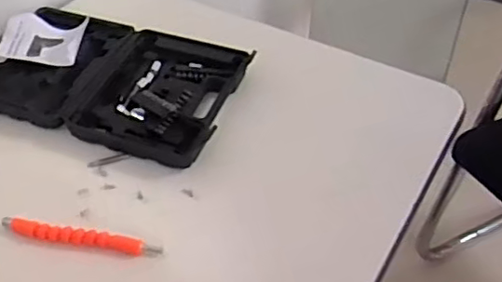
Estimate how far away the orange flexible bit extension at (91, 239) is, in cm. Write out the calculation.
Endpoints: (2, 224), (163, 251)
True size ≈ 16.7 cm
Apparent size = √((163 - 2)² + (251 - 224)²) = 163 px
Focal length ≈ 610 px
Distance from the camera = focal length × true size / apparent size = 610 × 16.7 / 163 = 62.5 cm
